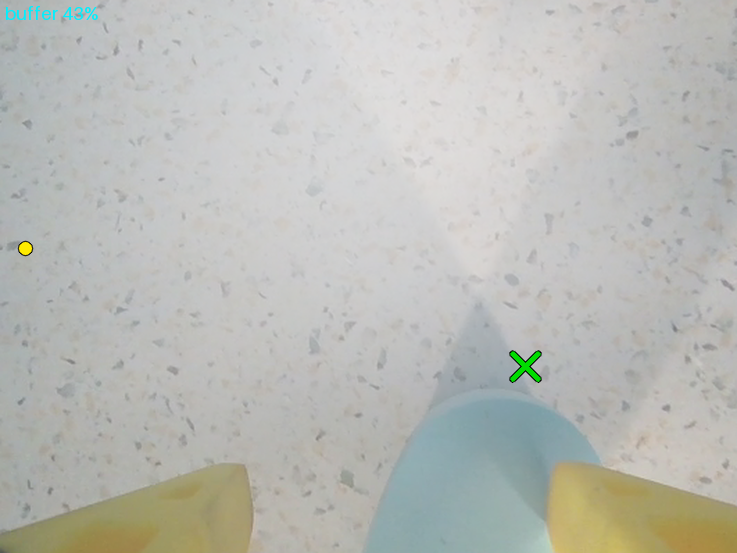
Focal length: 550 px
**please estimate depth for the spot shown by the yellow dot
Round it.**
Estimated at 14 centimeters.

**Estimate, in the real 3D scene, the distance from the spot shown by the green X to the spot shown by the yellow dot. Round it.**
The distance is about 13 centimeters.

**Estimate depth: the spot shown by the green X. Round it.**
Maybe 12 centimeters.

